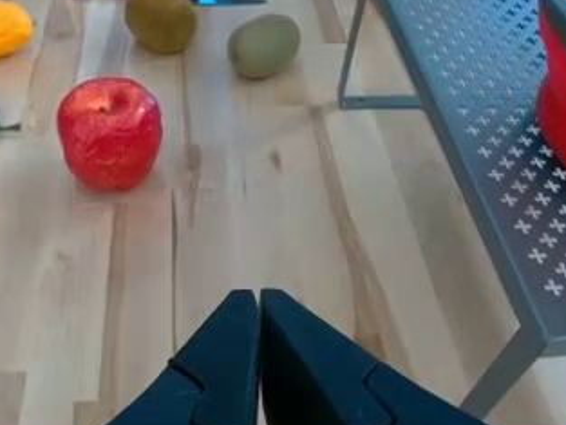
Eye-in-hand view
[request] Tell me which of the surface at column 208, row 395 and the surface at column 525, row 66 is more distant from the lens.
[reply] the surface at column 525, row 66
[request] what depth is the surface at column 302, row 129 at
I need it in inches.
[reply] 19.8 inches
[request] How far is the surface at column 131, row 273 from me, looking through this camera? I need it in inches.
[reply] 15.3 inches
[request] Depth of the surface at column 75, row 304 from the viewer? I need it in inches.
[reply] 14.5 inches
[request] Which has more distance from the camera: the surface at column 474, row 116 or the surface at column 98, row 216?
[reply] the surface at column 98, row 216
[request] Calculate the distance from the surface at column 525, row 66 to the surface at column 208, row 395. I need it in inches.
[reply] 13.1 inches
